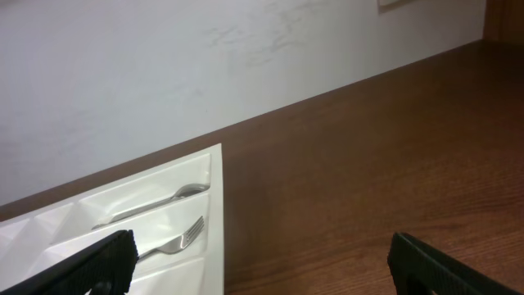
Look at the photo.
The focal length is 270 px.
Ignoring sideways offset, the fork at [182, 241] is ahead of the fingertips along the gripper's pointing direction by 19.1 cm.
Compared with the fingertips, the fork at [182, 241] sits off to the side by 10.1 cm to the left.
